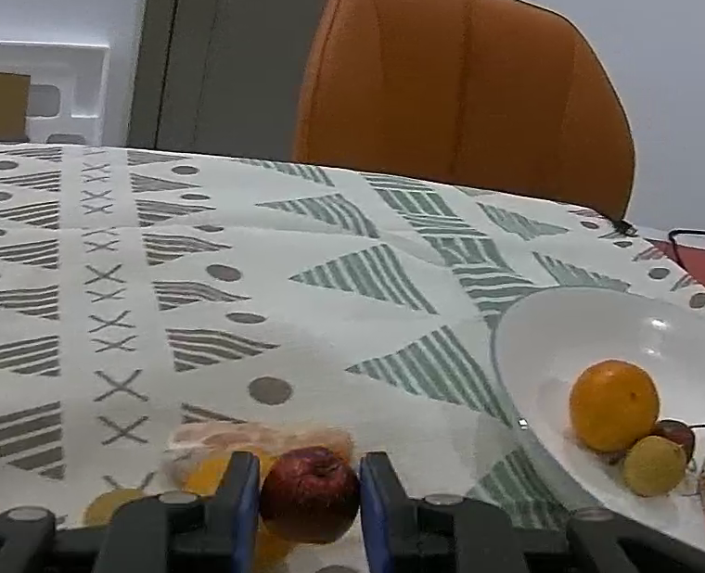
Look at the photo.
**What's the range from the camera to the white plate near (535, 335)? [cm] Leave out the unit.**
32.4

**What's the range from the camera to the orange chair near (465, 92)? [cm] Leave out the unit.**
83.0

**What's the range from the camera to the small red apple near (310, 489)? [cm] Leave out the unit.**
12.9

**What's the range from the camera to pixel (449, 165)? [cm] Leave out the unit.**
84.6

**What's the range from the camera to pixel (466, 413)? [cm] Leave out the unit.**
30.0

